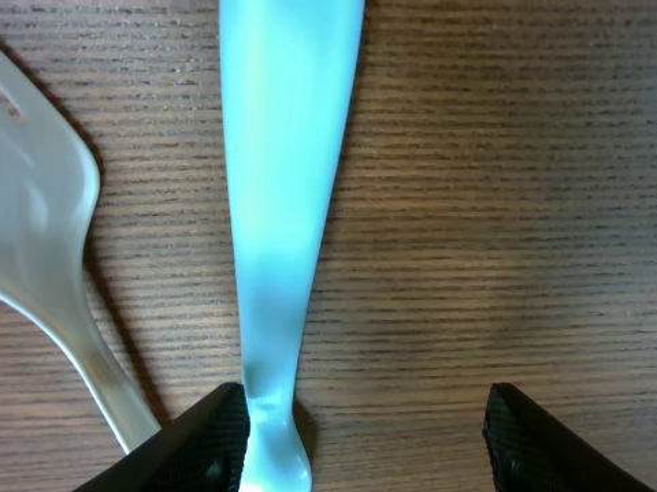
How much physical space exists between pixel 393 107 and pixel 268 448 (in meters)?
0.087

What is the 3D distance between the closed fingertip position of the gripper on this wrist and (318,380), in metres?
0.017

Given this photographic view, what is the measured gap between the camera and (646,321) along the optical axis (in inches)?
3.91

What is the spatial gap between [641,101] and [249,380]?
10.0 cm

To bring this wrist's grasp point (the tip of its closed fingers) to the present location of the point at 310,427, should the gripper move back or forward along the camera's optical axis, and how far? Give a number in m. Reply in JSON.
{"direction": "forward", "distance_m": 0.021}

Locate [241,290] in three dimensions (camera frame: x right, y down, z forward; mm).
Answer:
(-18, 9, 93)

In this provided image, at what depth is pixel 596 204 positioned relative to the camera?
0.086m

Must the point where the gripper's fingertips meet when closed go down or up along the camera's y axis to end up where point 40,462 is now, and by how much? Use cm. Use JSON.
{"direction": "down", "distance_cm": 2.2}

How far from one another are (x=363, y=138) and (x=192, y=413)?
57mm

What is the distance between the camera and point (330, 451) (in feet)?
0.392

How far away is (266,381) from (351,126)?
0.198ft

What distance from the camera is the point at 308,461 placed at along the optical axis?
4.79 inches

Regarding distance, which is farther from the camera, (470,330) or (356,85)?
(470,330)

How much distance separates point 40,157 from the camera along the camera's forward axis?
84 mm

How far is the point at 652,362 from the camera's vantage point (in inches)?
4.13

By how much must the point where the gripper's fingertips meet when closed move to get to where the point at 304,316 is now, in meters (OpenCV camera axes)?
(-0.013, -0.019, 0.002)

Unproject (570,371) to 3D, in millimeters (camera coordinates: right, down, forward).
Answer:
(61, 32, 106)

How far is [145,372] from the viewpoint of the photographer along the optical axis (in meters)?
0.108

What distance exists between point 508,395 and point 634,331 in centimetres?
4.5

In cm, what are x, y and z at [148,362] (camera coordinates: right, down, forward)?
(-4.1, 2.7, 10.7)

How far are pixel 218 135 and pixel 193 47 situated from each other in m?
0.015

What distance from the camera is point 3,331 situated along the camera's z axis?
0.103m

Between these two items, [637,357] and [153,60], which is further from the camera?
[637,357]

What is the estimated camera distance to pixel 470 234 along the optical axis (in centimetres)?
9.0
